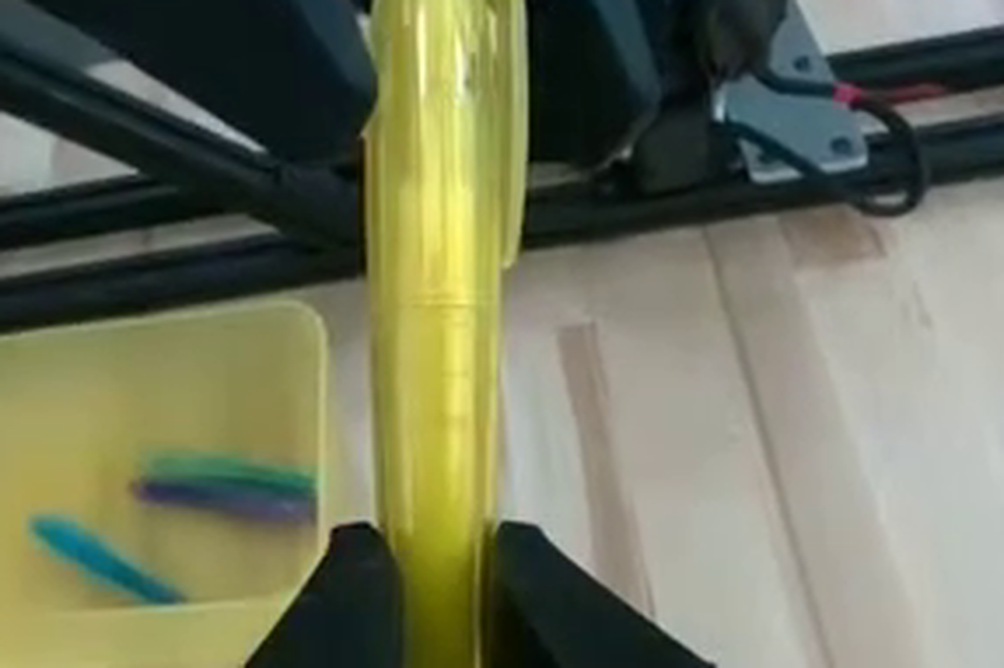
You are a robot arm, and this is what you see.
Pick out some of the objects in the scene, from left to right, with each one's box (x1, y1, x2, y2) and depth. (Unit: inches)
1. blue pen: [31, 514, 185, 605], 18.5 in
2. purple pen: [133, 479, 315, 525], 18.3 in
3. green pen: [143, 451, 315, 497], 18.9 in

